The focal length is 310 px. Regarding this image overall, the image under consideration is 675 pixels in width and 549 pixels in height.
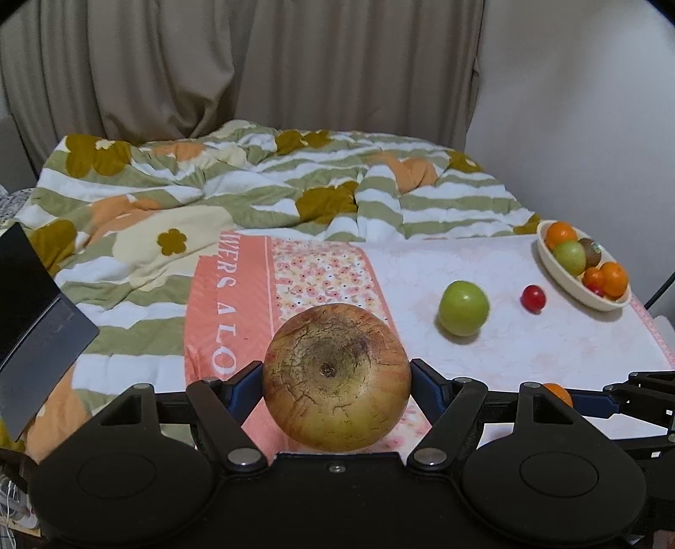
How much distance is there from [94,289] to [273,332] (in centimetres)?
51.3

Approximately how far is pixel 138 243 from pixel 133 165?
34.7 centimetres

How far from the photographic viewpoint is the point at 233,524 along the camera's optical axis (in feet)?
0.14

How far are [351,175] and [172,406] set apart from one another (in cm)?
89.1

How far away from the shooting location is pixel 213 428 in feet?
0.24

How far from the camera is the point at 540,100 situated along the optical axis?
2.771 feet

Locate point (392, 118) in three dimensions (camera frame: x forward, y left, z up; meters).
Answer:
(1.352, -0.264, 0.861)

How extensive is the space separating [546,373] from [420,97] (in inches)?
58.06

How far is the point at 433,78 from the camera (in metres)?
1.21

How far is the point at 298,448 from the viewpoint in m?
0.21

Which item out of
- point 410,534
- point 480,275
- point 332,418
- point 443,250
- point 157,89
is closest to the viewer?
point 410,534

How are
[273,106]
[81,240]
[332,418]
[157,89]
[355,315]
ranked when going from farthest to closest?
[273,106] → [157,89] → [81,240] → [355,315] → [332,418]

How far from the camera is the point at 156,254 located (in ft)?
1.90

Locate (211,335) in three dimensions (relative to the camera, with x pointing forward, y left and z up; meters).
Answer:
(0.258, 0.110, -0.035)

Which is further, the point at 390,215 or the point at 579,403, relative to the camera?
the point at 390,215

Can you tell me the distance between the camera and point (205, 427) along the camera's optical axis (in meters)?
0.07

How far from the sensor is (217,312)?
0.28 meters

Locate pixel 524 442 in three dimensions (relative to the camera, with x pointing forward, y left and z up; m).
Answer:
(0.060, -0.045, -0.035)

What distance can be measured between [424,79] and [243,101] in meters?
0.85

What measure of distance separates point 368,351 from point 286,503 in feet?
0.27

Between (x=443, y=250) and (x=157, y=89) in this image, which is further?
(x=157, y=89)

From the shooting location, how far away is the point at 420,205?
863 mm
